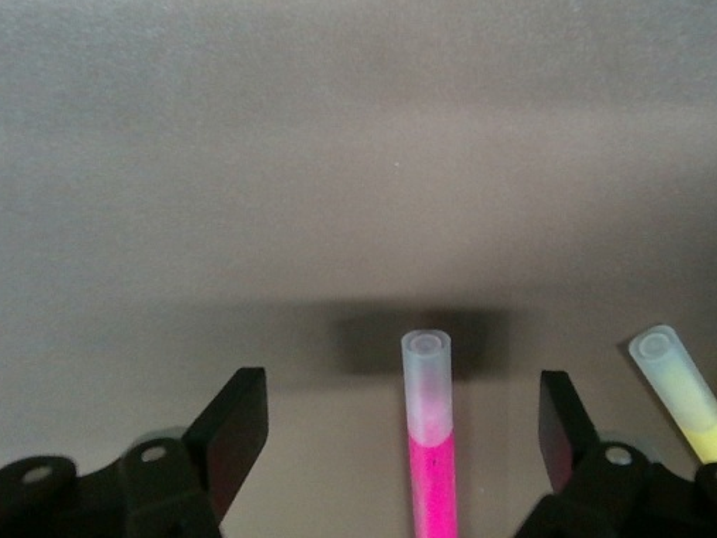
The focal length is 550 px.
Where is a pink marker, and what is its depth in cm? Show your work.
Pixel: (424, 350)
Edges: (409, 434), (452, 433)
Apparent size = √((452 - 409)² + (434 - 433)²) = 43 px
Real size ≈ 1.4 cm
Depth = focal length · real size / apparent size = 550 · 1.4 / 43 = 17.9 cm
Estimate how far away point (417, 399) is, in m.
0.179
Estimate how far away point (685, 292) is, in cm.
17.4
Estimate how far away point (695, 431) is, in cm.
17.8
